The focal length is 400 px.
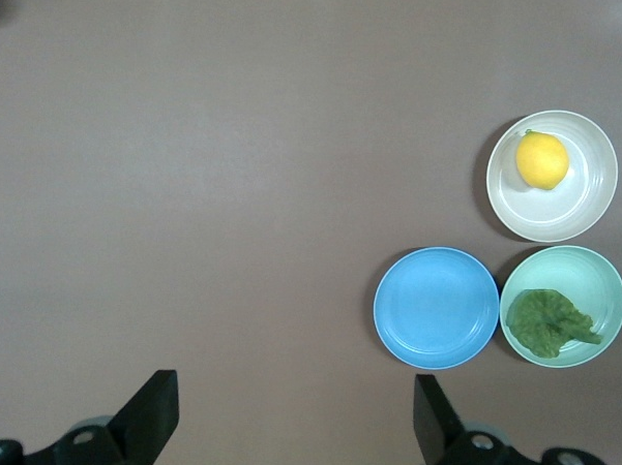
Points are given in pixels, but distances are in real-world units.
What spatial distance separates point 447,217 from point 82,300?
24.17 inches

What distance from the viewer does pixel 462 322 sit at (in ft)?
2.098

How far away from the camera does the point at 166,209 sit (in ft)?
2.133

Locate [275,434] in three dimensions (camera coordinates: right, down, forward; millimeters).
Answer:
(-60, 347, 678)

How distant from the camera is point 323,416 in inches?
26.43

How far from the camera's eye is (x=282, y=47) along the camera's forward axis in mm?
619

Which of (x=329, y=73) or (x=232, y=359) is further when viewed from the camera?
(x=232, y=359)

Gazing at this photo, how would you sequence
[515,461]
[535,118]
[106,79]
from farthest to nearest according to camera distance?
1. [106,79]
2. [535,118]
3. [515,461]

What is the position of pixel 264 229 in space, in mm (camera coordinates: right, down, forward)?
(-74, -4, 646)

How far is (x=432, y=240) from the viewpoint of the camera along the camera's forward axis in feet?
2.088

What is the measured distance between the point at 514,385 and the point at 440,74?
1.709 ft

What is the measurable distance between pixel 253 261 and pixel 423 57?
41.5cm

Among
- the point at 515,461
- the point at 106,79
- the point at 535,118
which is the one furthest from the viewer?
the point at 106,79

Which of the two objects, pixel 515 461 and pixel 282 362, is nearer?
pixel 515 461

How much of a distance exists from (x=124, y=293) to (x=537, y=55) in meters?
0.755

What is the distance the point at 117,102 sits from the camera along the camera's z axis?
2.092 ft

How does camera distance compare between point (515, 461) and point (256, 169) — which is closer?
point (515, 461)

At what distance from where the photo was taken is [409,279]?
63.8 centimetres

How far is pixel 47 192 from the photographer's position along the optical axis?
0.656 meters

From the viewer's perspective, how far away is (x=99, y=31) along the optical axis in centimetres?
62.8

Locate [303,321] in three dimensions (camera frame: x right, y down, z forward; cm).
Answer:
(-1.2, 14.8, 65.8)

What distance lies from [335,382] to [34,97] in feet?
2.183

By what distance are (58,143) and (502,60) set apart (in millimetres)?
706
